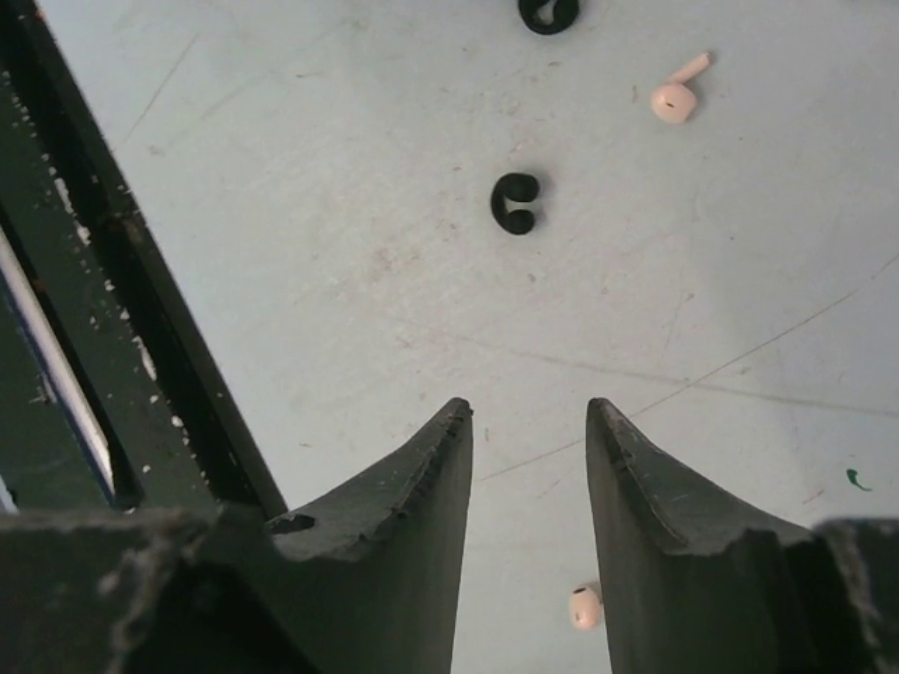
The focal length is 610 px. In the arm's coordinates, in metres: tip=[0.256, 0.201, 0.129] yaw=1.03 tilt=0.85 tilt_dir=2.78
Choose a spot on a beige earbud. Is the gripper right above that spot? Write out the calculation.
Beige earbud: at (583, 600)
Where the gripper would land: (586, 362)
Offset right in the image ~ -0.002 m
Offset up in the image ~ -0.111 m
Image right, in the arm's axes = (cos(yaw), sin(yaw)) = (cos(1.03), sin(1.03)) = (0.515, 0.857)
Image up, in the arm's axes = (-sin(yaw), cos(yaw)) = (-0.857, 0.515)
Move = offset right * image right + offset up * image up = -0.002 * (0.515, 0.857) + (-0.111) * (-0.857, 0.515) = (0.094, -0.059) m
New position = tip + move = (0.256, 0.201) + (0.094, -0.059) = (0.350, 0.142) m
Length of the move = sqrt(0.094**2 + (-0.059)**2) = 0.111 m
Lined up (within 0.02 m)? 0.111 >= 0.02, so no
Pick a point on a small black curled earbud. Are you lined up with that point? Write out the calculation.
Small black curled earbud: at (517, 188)
Where the gripper would land: (586, 362)
Offset right in the image ~ -0.028 m
Offset up in the image ~ 0.076 m
Image right, in the arm's axes = (cos(yaw), sin(yaw)) = (cos(1.03), sin(1.03)) = (0.515, 0.857)
Image up, in the arm's axes = (-sin(yaw), cos(yaw)) = (-0.857, 0.515)
Move = offset right * image right + offset up * image up = -0.028 * (0.515, 0.857) + 0.076 * (-0.857, 0.515) = (-0.080, 0.015) m
New position = tip + move = (0.256, 0.201) + (-0.080, 0.015) = (0.176, 0.216) m
Length of the move = sqrt((-0.080)**2 + 0.015**2) = 0.081 m
Lined up (within 0.02 m)? 0.081 >= 0.02, so no
